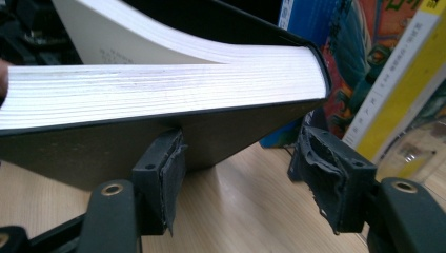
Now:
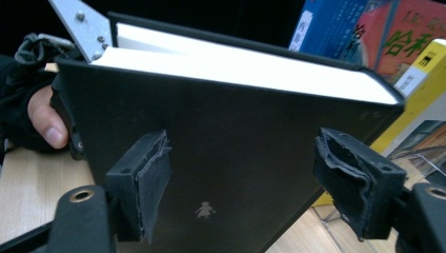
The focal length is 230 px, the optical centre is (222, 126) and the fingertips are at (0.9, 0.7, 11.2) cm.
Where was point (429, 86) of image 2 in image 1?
[443, 33]
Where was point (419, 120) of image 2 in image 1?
[437, 79]
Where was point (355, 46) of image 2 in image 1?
[347, 5]
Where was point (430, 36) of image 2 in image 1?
out of view
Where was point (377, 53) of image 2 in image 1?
[375, 9]
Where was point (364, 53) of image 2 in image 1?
[359, 11]
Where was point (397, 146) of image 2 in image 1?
[415, 114]
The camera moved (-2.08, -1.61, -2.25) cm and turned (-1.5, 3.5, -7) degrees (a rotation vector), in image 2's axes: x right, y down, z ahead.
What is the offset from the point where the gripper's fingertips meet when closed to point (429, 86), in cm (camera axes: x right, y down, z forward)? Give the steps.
Match in image 1: (443, 33)
Lens distortion: small
Corrected for the turn = (443, 33) rotated by (1.5, -3.5, 7) degrees = (429, 57)
Disparity in y = 57 - 86 = -29 px
Pixels from centre = 57 - 126 = -69 px
Depth = (focal length * move down - pixels from centre * move ahead) / disparity = (230 * (-1.61) - (-69) * (-2.25)) / (-29) = (-370.3 - 155.25) / (-29) = -525.55 / (-29) = 18.1 cm
Right of the camera ~ 16.5 cm
Down from the camera ~ -3.1 cm
Offset = (right, down, depth) - fingertips = (16.5, -3.1, 18.1) - (0.9, 0.7, 11.2) = (15.6, -3.8, 6.9) cm
Between the fingers? no
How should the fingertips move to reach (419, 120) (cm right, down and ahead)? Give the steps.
Match in image 1: (437, 79)
Lens distortion: small
Corrected for the turn = (437, 79) rotated by (1.5, -3.5, 7) degrees = (417, 100)
Disparity in y = 100 - 120 = -20 px
Pixels from centre = 100 - 126 = -26 px
Depth = (focal length * move down - pixels from centre * move ahead) / disparity = (230 * (-1.61) - (-26) * (-2.25)) / (-20) = (-370.3 - 58.5) / (-20) = -428.8 / (-20) = 21.4 cm
Right of the camera ~ 18.5 cm
Down from the camera ~ -0.5 cm
Offset = (right, down, depth) - fingertips = (18.5, -0.5, 21.4) - (0.9, 0.7, 11.2) = (17.6, -1.2, 10.2) cm
Between the fingers? no
